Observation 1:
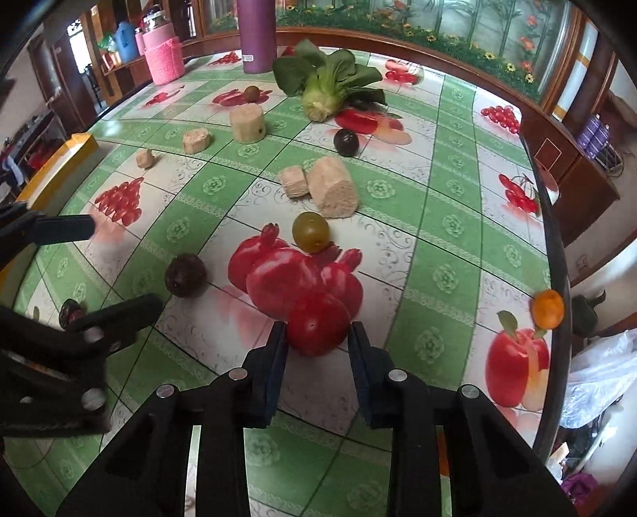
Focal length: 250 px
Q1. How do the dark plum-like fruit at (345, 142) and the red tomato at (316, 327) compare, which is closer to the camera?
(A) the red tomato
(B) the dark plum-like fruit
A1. (A) the red tomato

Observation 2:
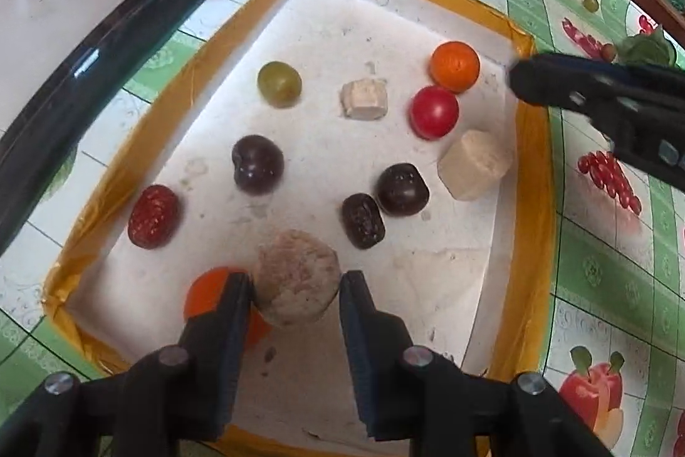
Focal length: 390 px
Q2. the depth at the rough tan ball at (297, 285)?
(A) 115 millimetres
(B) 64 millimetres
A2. (A) 115 millimetres

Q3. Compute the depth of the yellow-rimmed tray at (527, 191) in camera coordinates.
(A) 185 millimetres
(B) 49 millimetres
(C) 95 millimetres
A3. (A) 185 millimetres

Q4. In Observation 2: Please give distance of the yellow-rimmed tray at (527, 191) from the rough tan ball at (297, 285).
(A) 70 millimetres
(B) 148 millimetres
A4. (B) 148 millimetres

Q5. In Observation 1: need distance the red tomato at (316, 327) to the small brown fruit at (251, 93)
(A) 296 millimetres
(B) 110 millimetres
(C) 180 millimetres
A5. (A) 296 millimetres

